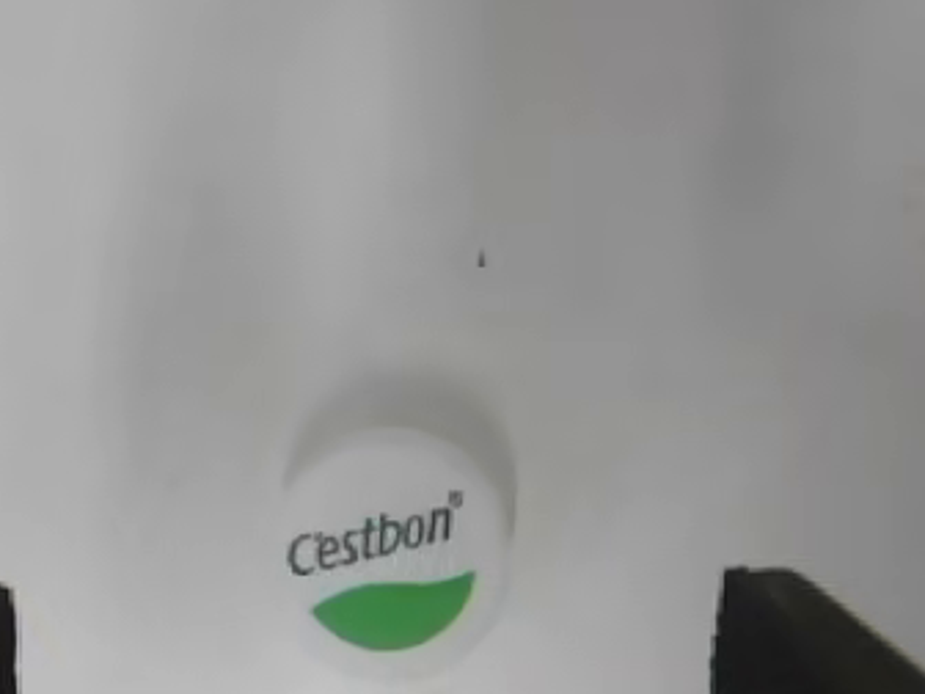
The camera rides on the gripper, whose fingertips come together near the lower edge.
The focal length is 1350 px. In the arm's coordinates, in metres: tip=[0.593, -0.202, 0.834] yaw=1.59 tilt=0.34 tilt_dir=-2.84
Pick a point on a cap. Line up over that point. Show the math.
Cap: pixel (397, 546)
Going straight down, the gripper lands at: (398, 559)
Error right in the picture ≈ 0.000 m
Error up in the picture ≈ 0.001 m
Picture right, in the arm's axes = (cos(yaw), sin(yaw)) = (cos(1.59), sin(1.59)) = (-0.019, 1.000)
Picture up, in the arm's axes = (-sin(yaw), cos(yaw)) = (-1.000, -0.019)
Move = error right × picture right + error up × picture up = 0.000 × (-0.019, 1.000) + 0.001 × (-1.000, -0.019) = (-0.001, 0.000) m
New position = tip + move = (0.593, -0.202) + (-0.001, 0.000) = (0.592, -0.202) m
Length of the move = √((-0.001)² + 0.000²) = 0.001 m
Already lined up (within 0.02 m)? 0.001 < 0.02, so yes
